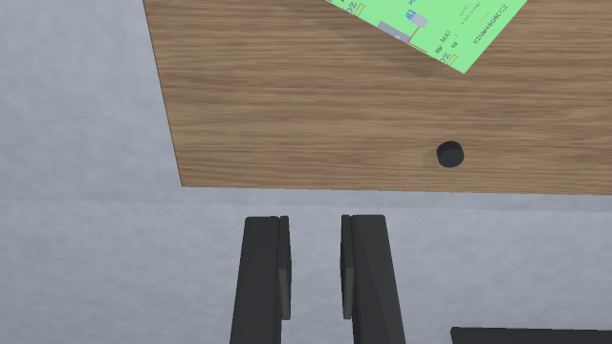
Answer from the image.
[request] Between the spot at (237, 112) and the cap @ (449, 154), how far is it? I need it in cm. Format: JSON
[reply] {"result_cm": 20.8}
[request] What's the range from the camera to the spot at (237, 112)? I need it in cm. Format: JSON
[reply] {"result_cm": 47.0}
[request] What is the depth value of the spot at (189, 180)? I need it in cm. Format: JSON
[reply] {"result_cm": 52.9}
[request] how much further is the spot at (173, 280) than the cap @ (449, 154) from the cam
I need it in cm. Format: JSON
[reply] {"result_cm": 127.5}
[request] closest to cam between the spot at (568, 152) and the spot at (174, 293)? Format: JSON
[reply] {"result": "spot at (568, 152)"}
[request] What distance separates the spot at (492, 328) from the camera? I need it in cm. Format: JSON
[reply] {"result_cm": 192.8}
